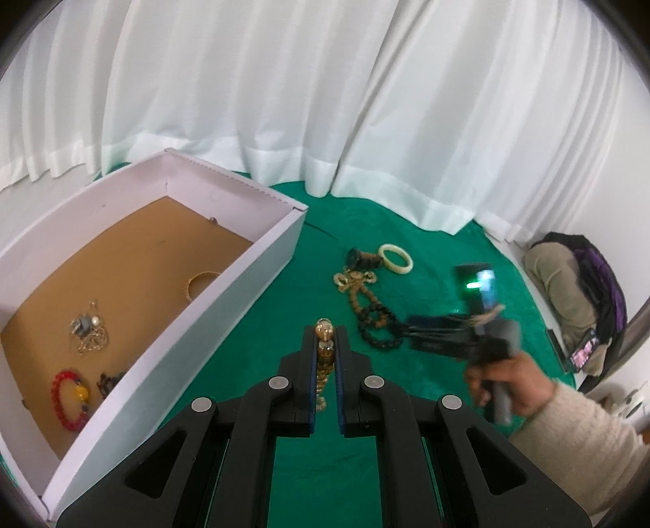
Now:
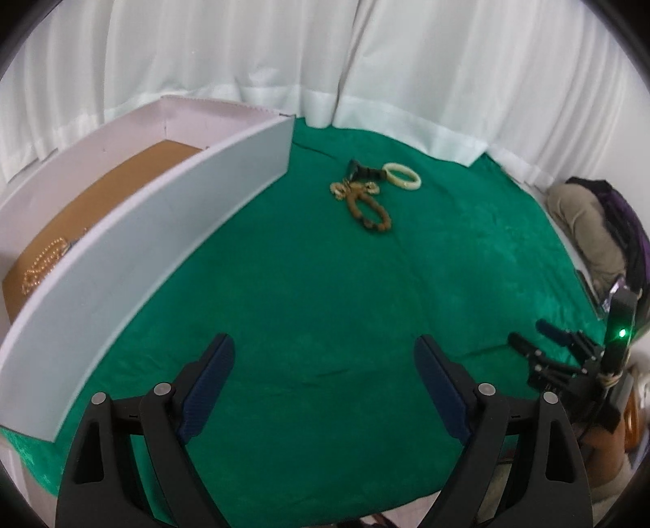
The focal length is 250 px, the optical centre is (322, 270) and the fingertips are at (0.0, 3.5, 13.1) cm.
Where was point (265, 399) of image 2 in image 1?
[295, 481]
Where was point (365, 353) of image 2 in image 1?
[368, 441]
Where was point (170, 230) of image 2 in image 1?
[198, 344]
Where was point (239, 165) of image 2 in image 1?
[257, 271]
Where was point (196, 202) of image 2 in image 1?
[220, 316]
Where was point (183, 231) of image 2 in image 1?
[208, 340]
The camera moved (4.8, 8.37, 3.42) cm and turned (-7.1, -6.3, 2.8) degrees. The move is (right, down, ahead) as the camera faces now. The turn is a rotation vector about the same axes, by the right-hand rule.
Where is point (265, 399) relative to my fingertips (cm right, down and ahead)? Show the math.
In image 1: (295, 481)
Lens distortion: large, but it mostly cancels out here
Without the rotation = (295, 481) rotated by (7.1, 6.3, -2.8) degrees = (332, 432)
Disparity in x = 332 - 265 = 67 px
Pixels from centre = 332 - 322 = 10 px
Depth = (focal length * move right - pixels from centre * move ahead) / disparity = (250 * 4.8 - 10 * 3.42) / 67 = (1200 - 34.2) / 67 = 1165.8 / 67 = 17.4 cm
Right of the camera ≈ -4.5 cm
Down from the camera ≈ 10.1 cm
From the fingertips = (right, down, depth) - fingertips = (-4.5, 10.1, 17.4) - (0.0, 3.5, 13.1) = (-4.5, 6.6, 4.3) cm
Would closing now pinch that exact spot? no
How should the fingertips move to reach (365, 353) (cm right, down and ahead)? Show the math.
In image 1: (368, 441)
Lens distortion: too large to triangulate
Estimated depth ≈ 20.7 cm
Right of the camera ≈ 3.7 cm
Down from the camera ≈ 7.3 cm
From the fingertips = (right, down, depth) - fingertips = (3.7, 7.3, 20.7) - (0.0, 3.5, 13.1) = (3.7, 3.8, 7.6) cm
Would closing now pinch that exact spot? no
